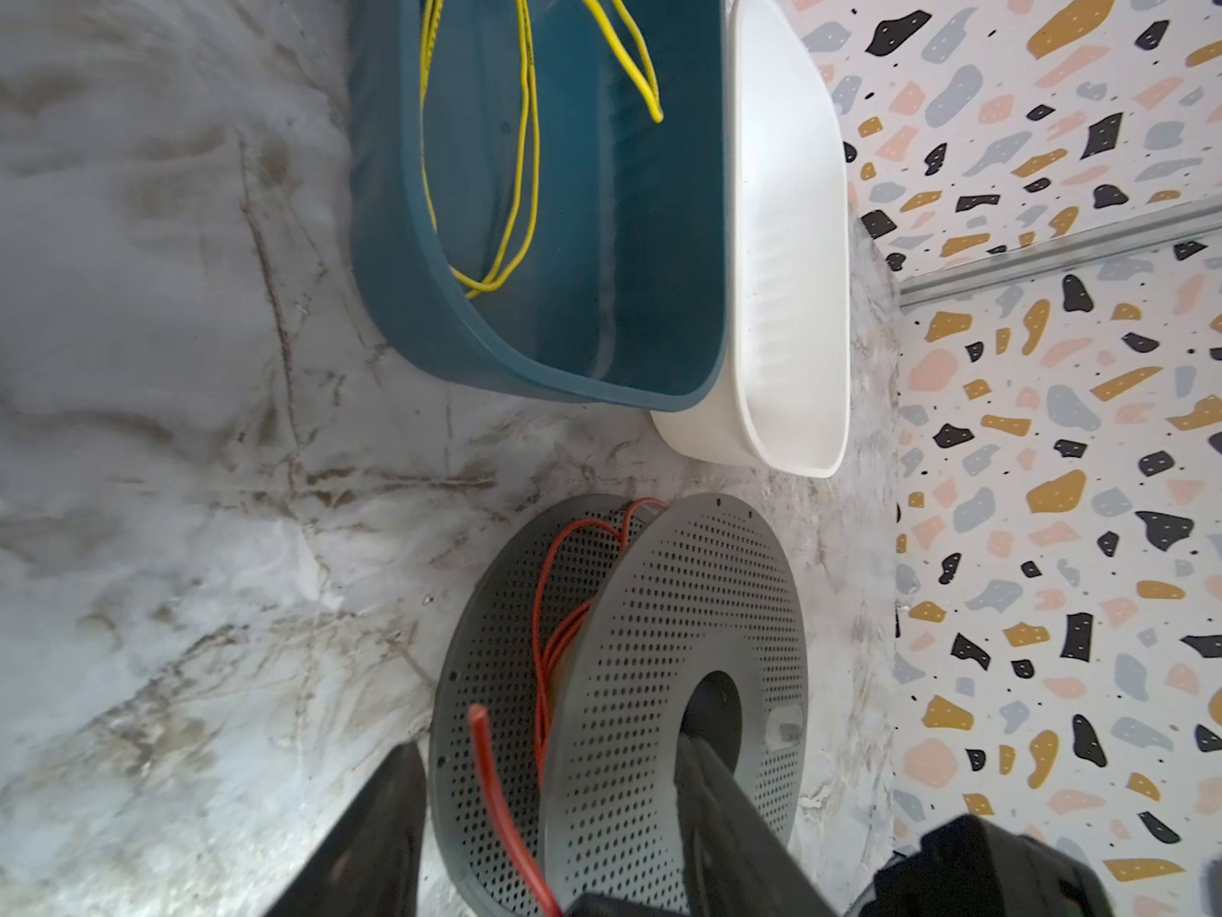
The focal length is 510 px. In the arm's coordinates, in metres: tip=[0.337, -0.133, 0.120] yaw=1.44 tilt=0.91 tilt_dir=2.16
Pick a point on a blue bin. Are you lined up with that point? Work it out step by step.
Blue bin: at (606, 319)
Going straight down, the gripper lands at: (321, 669)
Offset right in the picture ≈ 0.134 m
Offset up in the picture ≈ 0.144 m
Picture right, in the arm's axes = (cos(yaw), sin(yaw)) = (cos(1.44), sin(1.44)) = (0.130, 0.991)
Picture up, in the arm's axes = (-sin(yaw), cos(yaw)) = (-0.991, 0.130)
Move = offset right × picture right + offset up × picture up = 0.134 × (0.130, 0.991) + 0.144 × (-0.991, 0.130) = (-0.125, 0.152) m
New position = tip + move = (0.337, -0.133) + (-0.125, 0.152) = (0.212, 0.019) m
Length of the move = √((-0.125)² + 0.152²) = 0.197 m
Lined up (within 0.02 m)? 0.197 ≥ 0.02, so no
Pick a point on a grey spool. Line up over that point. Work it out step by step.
Grey spool: at (698, 613)
Going straight down, the gripper lands at: (321, 669)
Offset right in the picture ≈ 0.124 m
Offset up in the picture ≈ 0.010 m
Picture right, in the arm's axes = (cos(yaw), sin(yaw)) = (cos(1.44), sin(1.44)) = (0.130, 0.991)
Picture up, in the arm's axes = (-sin(yaw), cos(yaw)) = (-0.991, 0.130)
Move = offset right × picture right + offset up × picture up = 0.124 × (0.130, 0.991) + 0.010 × (-0.991, 0.130) = (0.006, 0.124) m
New position = tip + move = (0.337, -0.133) + (0.006, 0.124) = (0.343, -0.009) m
Length of the move = √(0.006² + 0.124²) = 0.124 m
Lined up already (within 0.02 m)? 0.124 ≥ 0.02, so no
